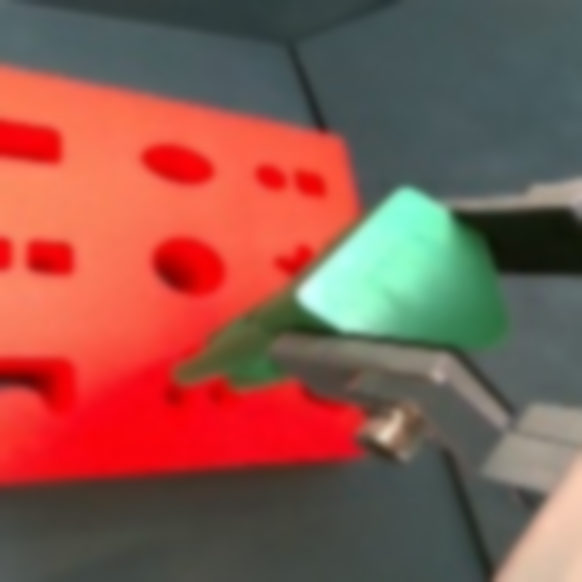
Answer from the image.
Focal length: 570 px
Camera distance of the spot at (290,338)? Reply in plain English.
Its depth is about 5.4 inches.
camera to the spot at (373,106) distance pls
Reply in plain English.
Its depth is about 19.1 inches.
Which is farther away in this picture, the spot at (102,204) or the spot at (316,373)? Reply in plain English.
The spot at (102,204) is further.
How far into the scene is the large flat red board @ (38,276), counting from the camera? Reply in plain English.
Roughly 11.5 inches.
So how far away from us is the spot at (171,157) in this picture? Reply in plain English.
Maybe 14.5 inches.
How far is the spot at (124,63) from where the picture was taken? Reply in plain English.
Approximately 16.7 inches.
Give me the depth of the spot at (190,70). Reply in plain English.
Roughly 17.7 inches from the viewpoint.
